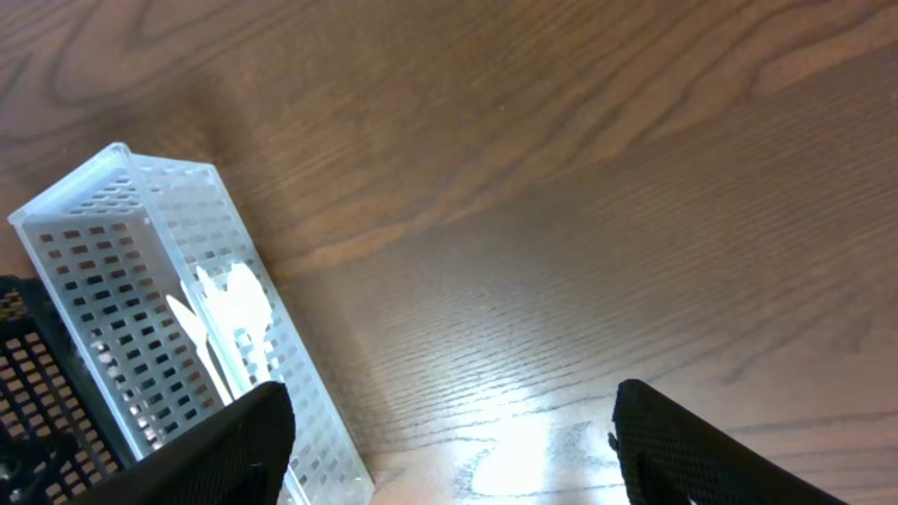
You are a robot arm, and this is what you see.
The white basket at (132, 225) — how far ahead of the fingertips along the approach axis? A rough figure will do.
about 30 centimetres
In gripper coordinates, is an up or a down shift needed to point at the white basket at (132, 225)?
down
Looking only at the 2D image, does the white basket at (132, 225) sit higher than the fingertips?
yes
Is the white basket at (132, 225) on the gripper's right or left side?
left
